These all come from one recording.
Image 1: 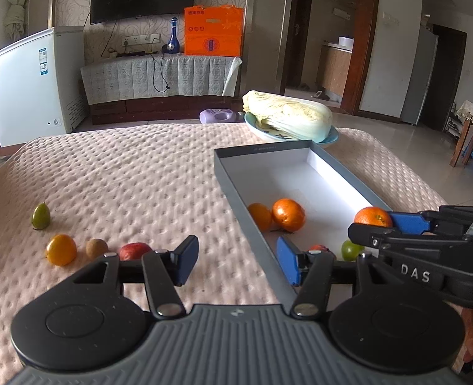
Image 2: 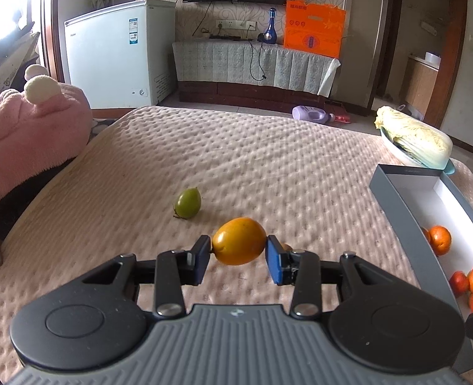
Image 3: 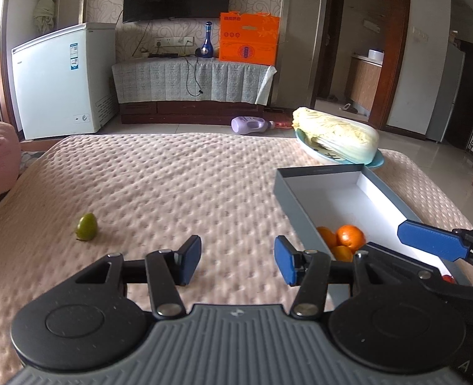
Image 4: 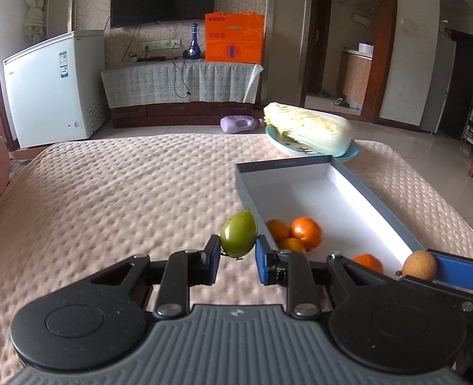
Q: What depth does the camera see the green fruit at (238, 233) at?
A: 5.8 in
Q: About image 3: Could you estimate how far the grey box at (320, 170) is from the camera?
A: 13.5 in
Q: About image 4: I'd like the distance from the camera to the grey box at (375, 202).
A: 11.1 in
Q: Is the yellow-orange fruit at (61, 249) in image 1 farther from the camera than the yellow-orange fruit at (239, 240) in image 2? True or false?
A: true
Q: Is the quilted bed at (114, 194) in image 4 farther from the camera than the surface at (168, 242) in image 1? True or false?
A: true
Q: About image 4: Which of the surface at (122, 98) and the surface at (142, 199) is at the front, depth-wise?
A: the surface at (142, 199)
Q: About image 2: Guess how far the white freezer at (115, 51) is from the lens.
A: 50.6 in
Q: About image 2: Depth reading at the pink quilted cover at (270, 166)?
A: 13.3 in
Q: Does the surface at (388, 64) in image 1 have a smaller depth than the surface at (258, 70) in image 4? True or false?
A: false
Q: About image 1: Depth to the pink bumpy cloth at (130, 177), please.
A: 12.9 in
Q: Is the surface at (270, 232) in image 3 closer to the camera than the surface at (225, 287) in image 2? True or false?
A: false
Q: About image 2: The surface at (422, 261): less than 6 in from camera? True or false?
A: false
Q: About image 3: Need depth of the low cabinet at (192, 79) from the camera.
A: 59.5 in
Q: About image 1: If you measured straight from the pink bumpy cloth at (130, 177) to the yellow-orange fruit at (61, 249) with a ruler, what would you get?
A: 6.5 in
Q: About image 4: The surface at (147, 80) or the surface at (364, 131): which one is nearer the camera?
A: the surface at (147, 80)
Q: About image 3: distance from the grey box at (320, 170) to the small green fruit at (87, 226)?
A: 13.1 in
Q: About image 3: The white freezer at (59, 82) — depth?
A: 46.2 in
